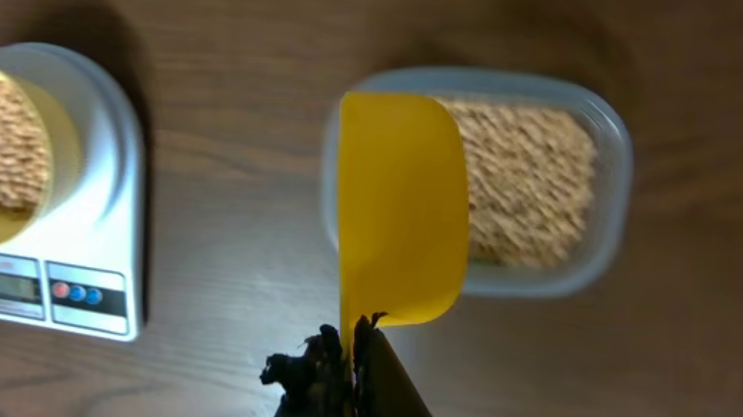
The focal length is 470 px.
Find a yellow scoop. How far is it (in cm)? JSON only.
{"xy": [403, 192], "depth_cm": 11.0}
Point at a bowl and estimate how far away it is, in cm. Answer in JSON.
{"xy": [486, 84], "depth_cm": 24.9}
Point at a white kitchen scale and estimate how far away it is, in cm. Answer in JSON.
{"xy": [57, 280], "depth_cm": 36.0}
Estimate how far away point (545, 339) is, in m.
0.33
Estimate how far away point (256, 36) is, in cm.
32.7
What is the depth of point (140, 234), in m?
0.35
